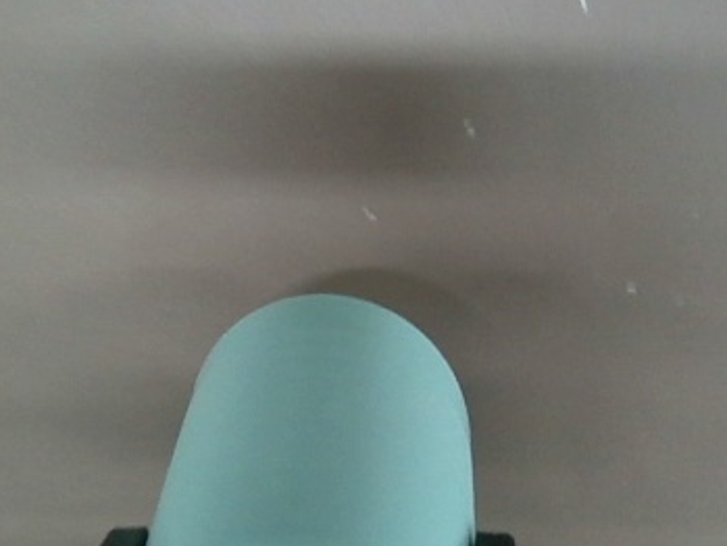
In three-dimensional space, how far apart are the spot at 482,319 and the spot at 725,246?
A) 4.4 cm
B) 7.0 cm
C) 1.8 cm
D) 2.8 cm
B

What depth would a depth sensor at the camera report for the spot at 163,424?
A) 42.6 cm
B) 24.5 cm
B

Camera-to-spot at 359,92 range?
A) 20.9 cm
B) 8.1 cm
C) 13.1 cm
A

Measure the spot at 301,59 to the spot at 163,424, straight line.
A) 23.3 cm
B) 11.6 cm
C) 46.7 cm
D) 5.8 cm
B

